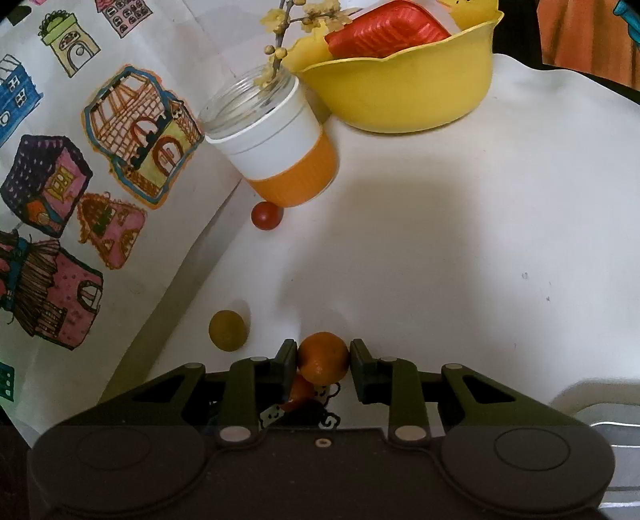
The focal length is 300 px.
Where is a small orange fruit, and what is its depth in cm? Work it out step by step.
Pixel: (323, 354)
Edge pixels: (323, 331), (323, 385)
Size in pixels = 385 - 331 = 54 px
Actual size ~ 2.8 cm
Distance = focal length * actual size / size in pixels = 300 * 2.8 / 54 = 15.6 cm
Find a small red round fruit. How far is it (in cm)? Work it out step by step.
Pixel: (265, 215)
Edge pixels: (253, 208), (279, 223)
Size in pixels = sqrt((279 - 253)**2 + (223 - 208)**2) = 30 px
Actual size ~ 2.6 cm
Distance = focal length * actual size / size in pixels = 300 * 2.6 / 30 = 26.0 cm
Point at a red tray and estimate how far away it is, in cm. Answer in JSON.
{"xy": [396, 26], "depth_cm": 15.6}
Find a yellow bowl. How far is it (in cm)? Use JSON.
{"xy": [423, 87], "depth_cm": 17.6}
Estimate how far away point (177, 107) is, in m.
0.191
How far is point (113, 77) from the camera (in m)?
0.140
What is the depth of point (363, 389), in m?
0.100
